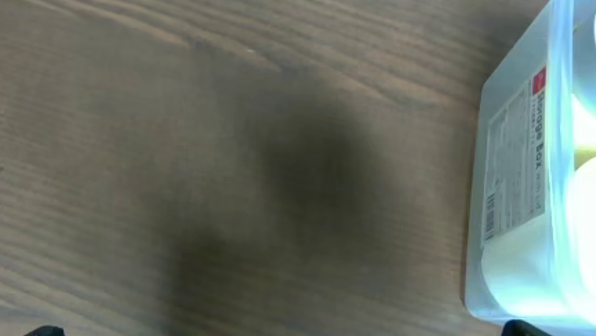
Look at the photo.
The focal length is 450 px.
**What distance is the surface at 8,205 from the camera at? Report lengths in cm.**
Approx. 23.7 cm.

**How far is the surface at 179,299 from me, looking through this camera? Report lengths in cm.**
Approx. 23.3 cm.

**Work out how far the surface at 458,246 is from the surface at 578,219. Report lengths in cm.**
Approx. 9.0 cm.

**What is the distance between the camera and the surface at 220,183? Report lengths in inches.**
Approx. 10.3 in.

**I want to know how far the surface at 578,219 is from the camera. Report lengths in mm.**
Approx. 187 mm.

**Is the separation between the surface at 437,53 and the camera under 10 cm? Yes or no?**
No.

